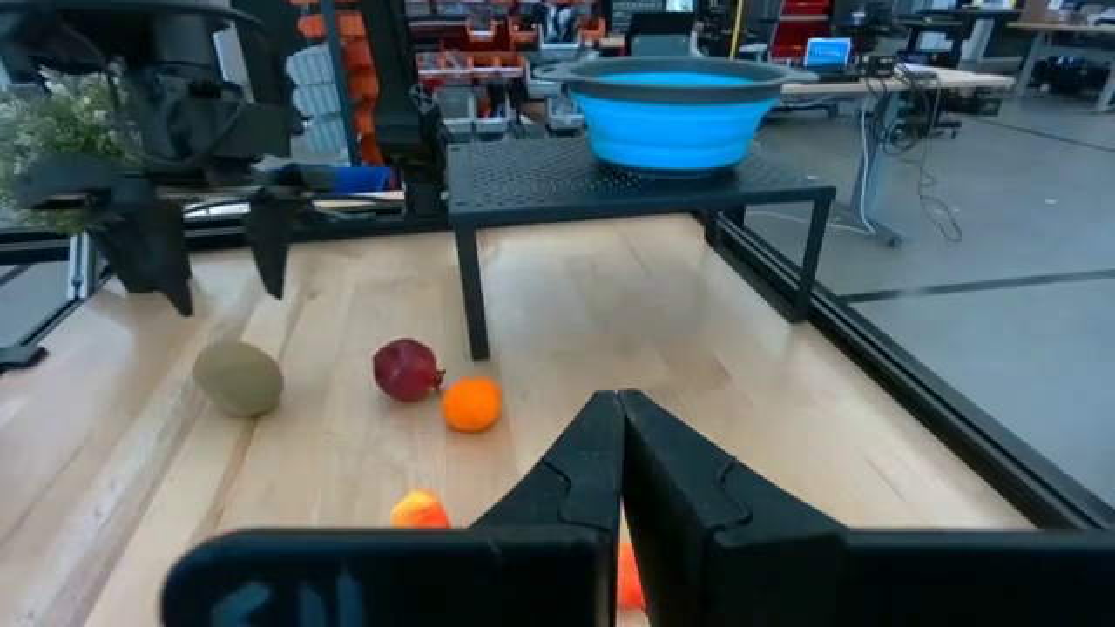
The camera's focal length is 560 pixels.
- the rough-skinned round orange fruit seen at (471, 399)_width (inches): 1.6
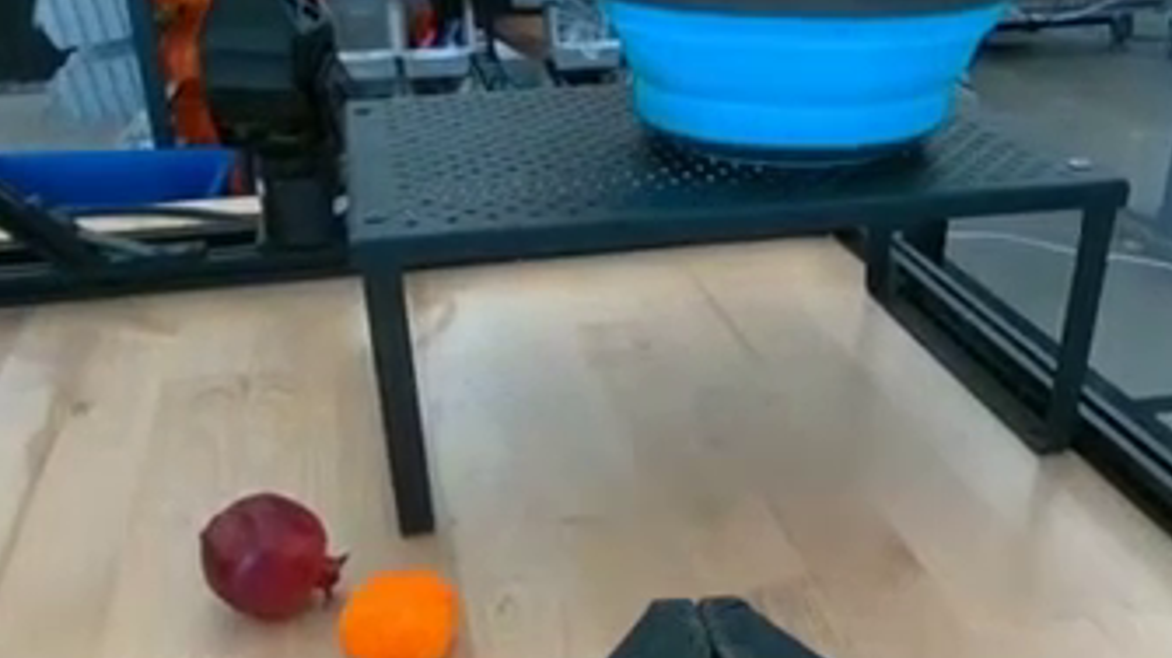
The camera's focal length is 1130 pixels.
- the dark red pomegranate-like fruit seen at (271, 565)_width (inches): 1.9
